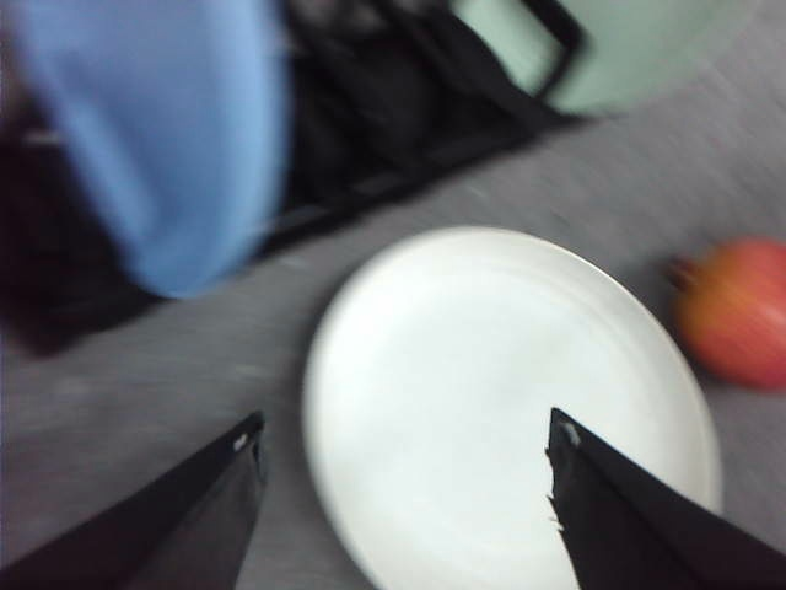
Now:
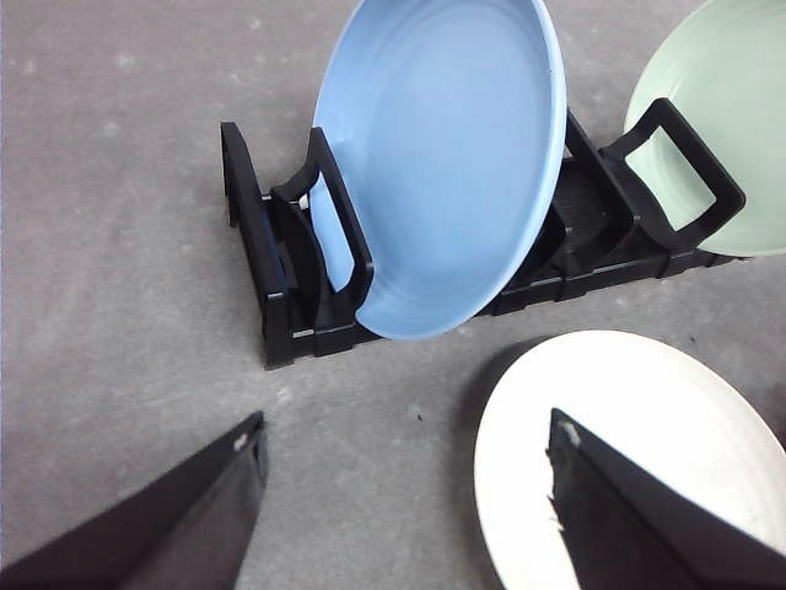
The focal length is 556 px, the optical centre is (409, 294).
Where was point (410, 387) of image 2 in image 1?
[230, 345]
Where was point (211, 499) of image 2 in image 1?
on the gripper
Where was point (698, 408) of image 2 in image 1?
[566, 298]
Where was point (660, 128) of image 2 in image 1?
out of view
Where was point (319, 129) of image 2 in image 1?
out of view
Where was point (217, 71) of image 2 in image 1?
out of view
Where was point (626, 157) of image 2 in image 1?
[465, 13]
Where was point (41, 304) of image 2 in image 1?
out of view
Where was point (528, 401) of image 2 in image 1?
[372, 332]
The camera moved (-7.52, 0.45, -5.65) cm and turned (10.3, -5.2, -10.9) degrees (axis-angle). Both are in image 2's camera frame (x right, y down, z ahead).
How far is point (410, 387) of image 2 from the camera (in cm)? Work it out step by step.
Same point in image 1: (230, 345)
Lens distortion: small
Without the rotation = (230, 345) rotated by (-10.3, 5.2, 10.9) degrees = (264, 415)
Parallax in x = 264 - 410 = -146 px
Pixels from centre = 264 - 409 = -145 px
Depth = (focal length × move right - pixels from centre × move ahead) / parallax = (556 × (-7.52) - (-145) × (-5.65)) / (-146) = (-4181.12 - 819.25) / (-146) = -5000.37 / (-146) = 34.2 cm
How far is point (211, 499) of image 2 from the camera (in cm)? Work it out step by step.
Same point in image 1: it moves with the camera, so can't triangulate
Depth by eye ≈ 9.2 cm
